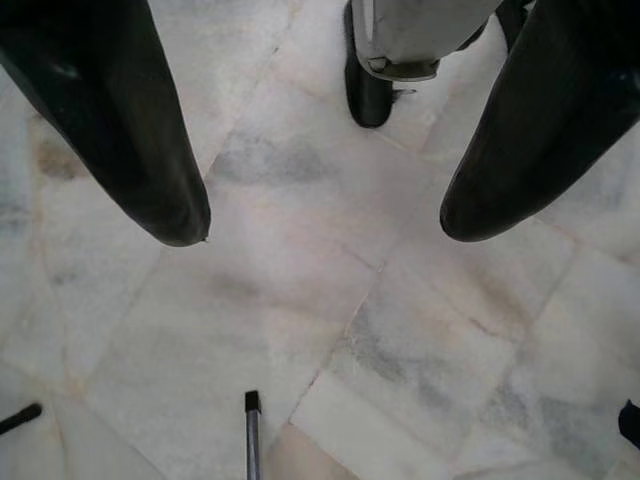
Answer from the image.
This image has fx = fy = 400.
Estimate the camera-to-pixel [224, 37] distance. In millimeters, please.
594 mm
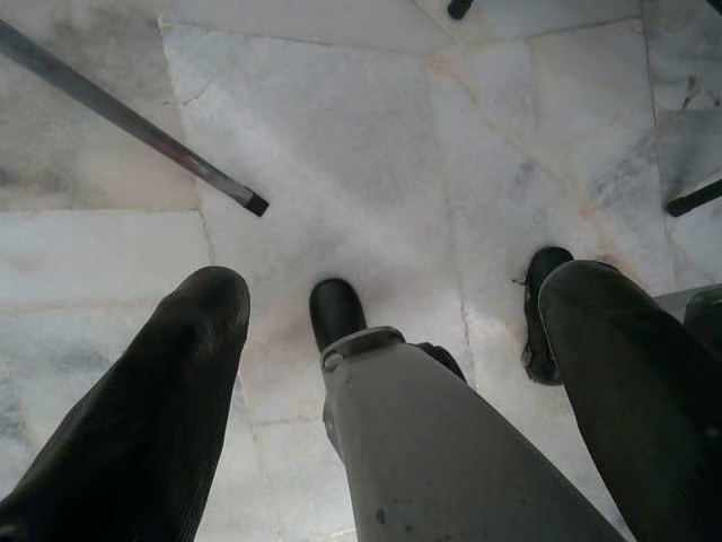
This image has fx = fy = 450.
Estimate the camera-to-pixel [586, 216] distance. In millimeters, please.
612 mm
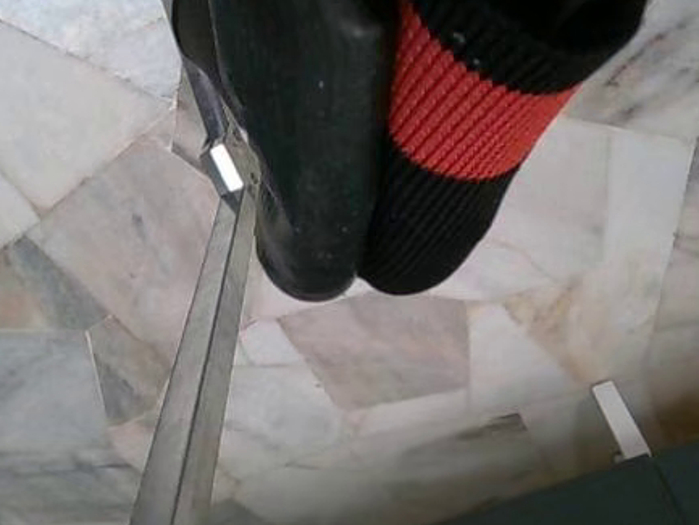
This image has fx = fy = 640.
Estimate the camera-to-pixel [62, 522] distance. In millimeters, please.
1178 mm
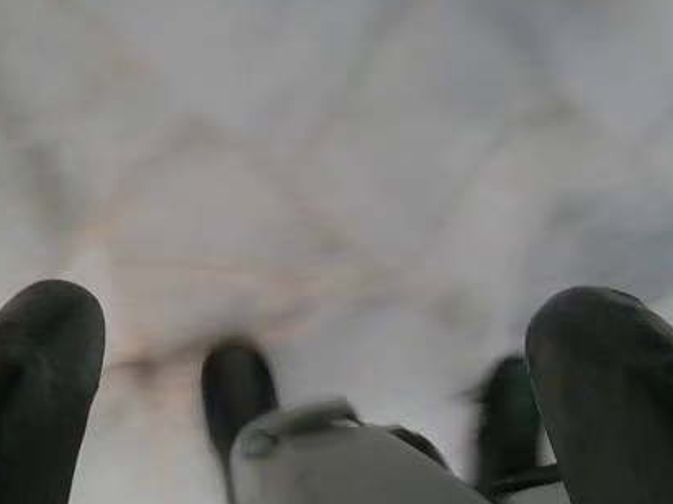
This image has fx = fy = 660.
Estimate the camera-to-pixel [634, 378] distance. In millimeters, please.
79 mm
